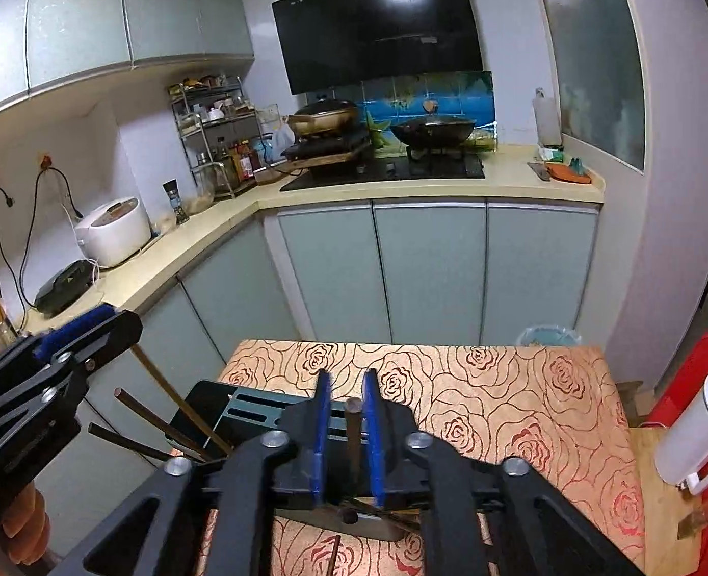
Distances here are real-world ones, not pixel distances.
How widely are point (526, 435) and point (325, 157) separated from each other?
103.2 centimetres

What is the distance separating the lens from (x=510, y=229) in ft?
2.881

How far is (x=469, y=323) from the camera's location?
112.7 cm

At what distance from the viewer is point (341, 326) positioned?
1.352m

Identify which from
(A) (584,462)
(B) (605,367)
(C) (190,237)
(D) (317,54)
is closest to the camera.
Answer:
(A) (584,462)

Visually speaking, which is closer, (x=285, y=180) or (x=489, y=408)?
(x=489, y=408)

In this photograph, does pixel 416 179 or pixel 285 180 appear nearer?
pixel 416 179

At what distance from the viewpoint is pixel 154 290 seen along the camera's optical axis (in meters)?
0.701

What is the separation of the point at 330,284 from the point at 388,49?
40.19 inches

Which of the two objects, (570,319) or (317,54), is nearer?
(570,319)

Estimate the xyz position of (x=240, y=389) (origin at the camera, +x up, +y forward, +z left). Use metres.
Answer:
(-0.092, 0.262, 0.103)

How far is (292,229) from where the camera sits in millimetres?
1137

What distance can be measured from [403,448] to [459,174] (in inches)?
39.98

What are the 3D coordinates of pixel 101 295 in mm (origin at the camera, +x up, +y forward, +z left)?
(-10, 702, 741)

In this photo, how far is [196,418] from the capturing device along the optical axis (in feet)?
0.666

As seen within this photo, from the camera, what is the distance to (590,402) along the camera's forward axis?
0.326 m

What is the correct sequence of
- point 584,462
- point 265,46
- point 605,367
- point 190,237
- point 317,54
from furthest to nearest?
point 265,46
point 317,54
point 190,237
point 605,367
point 584,462

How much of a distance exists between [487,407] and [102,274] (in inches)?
48.05

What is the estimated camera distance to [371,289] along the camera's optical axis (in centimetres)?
118.1

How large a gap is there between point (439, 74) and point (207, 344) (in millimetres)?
1402

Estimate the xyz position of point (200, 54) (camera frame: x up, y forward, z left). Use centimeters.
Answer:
(100.2, 93.3, 63.9)

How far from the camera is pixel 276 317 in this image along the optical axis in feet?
4.184

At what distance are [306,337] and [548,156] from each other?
4.439 ft
